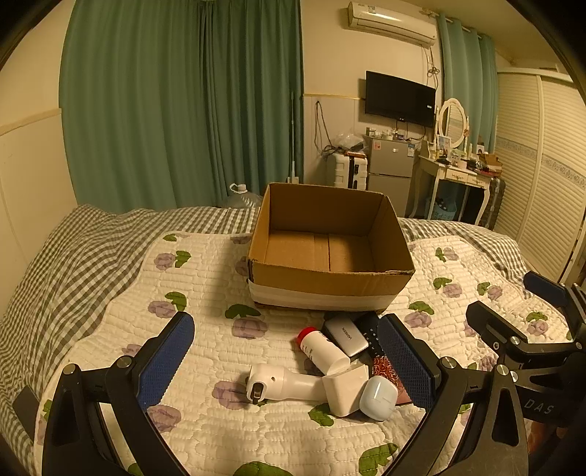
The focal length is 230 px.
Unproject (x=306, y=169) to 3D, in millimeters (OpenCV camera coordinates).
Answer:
(218, -797, 2110)

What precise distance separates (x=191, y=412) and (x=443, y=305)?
42.6cm

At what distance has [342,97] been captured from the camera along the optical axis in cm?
167.5

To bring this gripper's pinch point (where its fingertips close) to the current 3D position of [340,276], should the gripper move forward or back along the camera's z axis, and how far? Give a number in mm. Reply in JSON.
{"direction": "forward", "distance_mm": 132}

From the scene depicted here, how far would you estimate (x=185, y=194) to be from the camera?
164.0 cm

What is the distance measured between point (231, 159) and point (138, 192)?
1206mm

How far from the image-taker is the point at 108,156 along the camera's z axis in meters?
0.827

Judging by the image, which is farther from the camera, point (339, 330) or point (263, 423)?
point (339, 330)

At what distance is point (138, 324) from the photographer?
270mm

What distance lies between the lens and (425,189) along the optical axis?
1892mm

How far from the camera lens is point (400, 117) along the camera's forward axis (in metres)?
1.631

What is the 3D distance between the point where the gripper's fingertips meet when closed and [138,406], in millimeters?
97

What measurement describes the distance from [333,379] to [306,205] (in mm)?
303

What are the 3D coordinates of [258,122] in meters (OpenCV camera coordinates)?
(-0.252, -1.231, 1.918)

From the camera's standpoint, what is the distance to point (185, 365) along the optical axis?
251 millimetres

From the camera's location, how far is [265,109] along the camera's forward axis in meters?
1.826

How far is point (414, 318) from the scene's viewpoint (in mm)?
324

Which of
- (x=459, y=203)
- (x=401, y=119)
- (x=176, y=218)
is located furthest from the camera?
(x=459, y=203)

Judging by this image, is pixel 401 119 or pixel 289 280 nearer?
pixel 289 280

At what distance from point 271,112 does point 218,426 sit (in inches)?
89.29

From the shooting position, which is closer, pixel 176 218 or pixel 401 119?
pixel 176 218

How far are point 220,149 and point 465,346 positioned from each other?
2345 millimetres

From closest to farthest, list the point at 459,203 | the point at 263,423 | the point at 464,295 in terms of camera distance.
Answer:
the point at 263,423 < the point at 464,295 < the point at 459,203

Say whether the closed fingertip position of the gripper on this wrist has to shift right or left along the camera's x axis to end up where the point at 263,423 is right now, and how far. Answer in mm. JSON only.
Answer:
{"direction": "left", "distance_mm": 22}

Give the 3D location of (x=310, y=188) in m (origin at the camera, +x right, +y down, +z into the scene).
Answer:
(0.046, -0.110, 0.388)

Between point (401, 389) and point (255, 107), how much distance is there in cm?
228.4

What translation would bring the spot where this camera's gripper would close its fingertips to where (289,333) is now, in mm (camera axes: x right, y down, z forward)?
(8, 86, 185)
